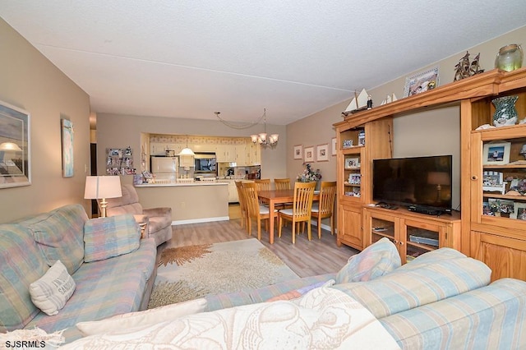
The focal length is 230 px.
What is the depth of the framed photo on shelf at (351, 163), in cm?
348.0
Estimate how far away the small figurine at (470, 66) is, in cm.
207.8
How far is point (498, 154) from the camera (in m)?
1.91
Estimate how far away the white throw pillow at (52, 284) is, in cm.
133.6
